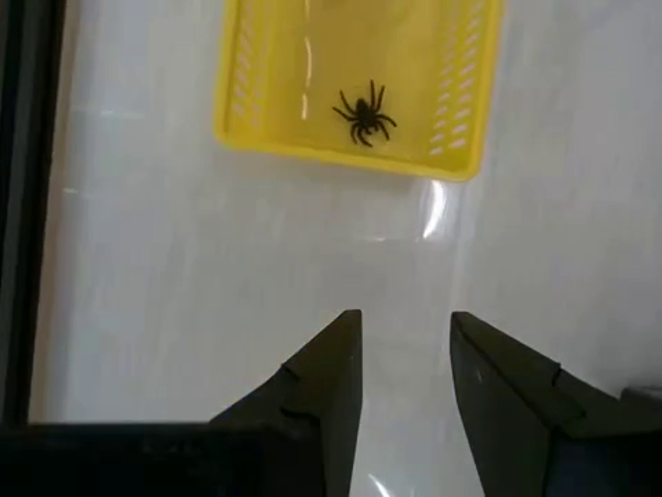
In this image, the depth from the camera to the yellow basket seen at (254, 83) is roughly 21.7 cm.
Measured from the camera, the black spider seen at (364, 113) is 23.7 cm away.
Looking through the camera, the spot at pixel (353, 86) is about 23.8 cm away.
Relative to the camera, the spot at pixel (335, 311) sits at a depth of 24.8 cm.
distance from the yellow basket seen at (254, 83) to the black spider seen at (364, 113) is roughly 5.8 cm
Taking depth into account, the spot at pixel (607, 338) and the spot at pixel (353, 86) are 20.9 cm apart.
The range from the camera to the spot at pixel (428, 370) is 25.1 cm.
